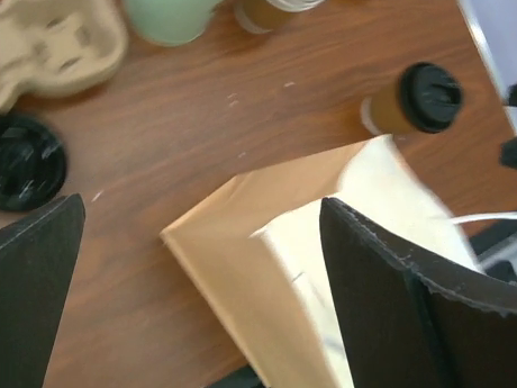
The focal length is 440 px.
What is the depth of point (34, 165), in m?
0.403
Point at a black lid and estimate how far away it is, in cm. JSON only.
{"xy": [12, 156], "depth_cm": 39.7}
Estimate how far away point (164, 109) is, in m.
0.508
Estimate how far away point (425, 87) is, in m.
0.513
